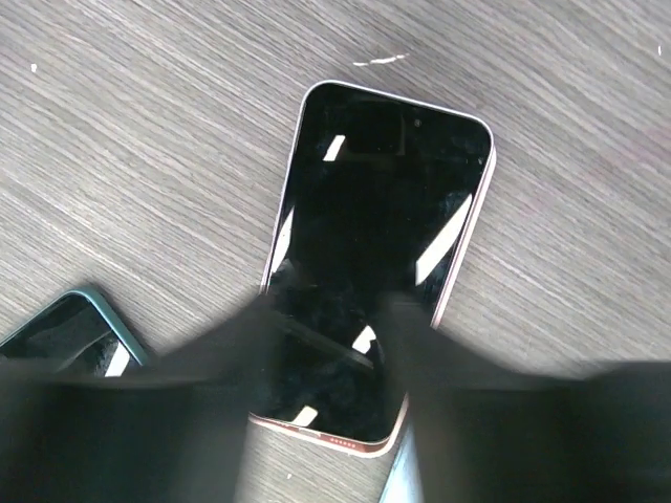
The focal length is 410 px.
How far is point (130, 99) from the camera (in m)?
0.187
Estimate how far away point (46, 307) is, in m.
0.204
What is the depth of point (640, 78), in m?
0.166
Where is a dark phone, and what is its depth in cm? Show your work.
Location: (390, 172)
Edges: (273, 246), (448, 293)
Span in the image = sqrt((448 - 273)^2 + (293 - 246)^2) = 181 px
Actual span ≈ 7.8 cm
Distance from the camera = focal length * actual span / span in the image = 410 * 7.8 / 181 = 17.7 cm
